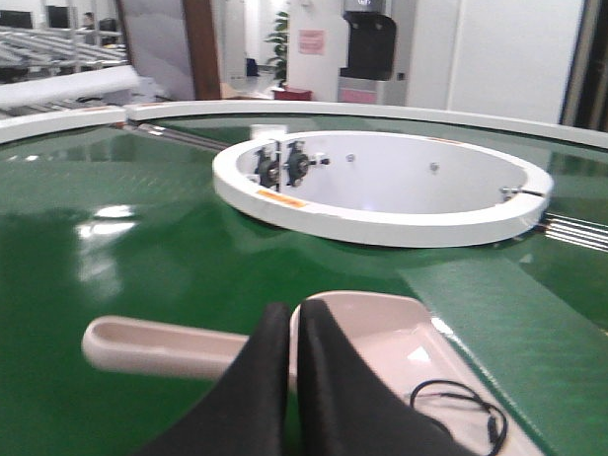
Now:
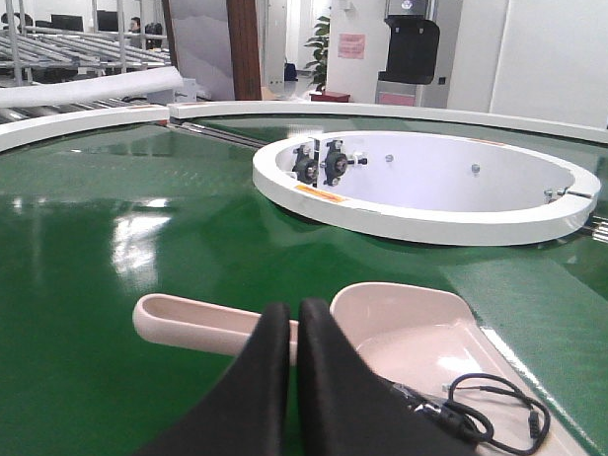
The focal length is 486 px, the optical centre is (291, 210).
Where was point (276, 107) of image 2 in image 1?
[237, 106]
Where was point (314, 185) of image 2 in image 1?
[277, 186]
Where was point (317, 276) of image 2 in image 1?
[280, 285]
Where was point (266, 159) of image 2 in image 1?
[226, 163]
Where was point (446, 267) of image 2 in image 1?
[407, 270]
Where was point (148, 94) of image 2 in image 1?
[104, 94]
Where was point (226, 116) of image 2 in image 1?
[185, 117]
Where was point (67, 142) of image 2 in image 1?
[18, 148]
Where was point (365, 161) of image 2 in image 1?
[327, 161]
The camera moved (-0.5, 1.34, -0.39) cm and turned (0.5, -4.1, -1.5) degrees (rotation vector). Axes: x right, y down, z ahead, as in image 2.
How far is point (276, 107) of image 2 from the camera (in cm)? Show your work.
In image 1: (237, 106)
Lens distortion: small
With the camera's turn undone = (237, 106) rotated by (-0.5, 4.1, 1.5) degrees = (275, 110)
Shift in y = 110 − 107 = 3 px, too small to triangulate
Depth by eye ≈ 160.7 cm
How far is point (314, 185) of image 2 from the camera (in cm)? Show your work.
In image 1: (277, 186)
Lens distortion: small
With the camera's turn undone = (277, 186) rotated by (-0.5, 4.1, 1.5) degrees = (312, 190)
Shift in y = 190 − 185 = 5 px, too small to triangulate
Depth by eye ≈ 107.7 cm
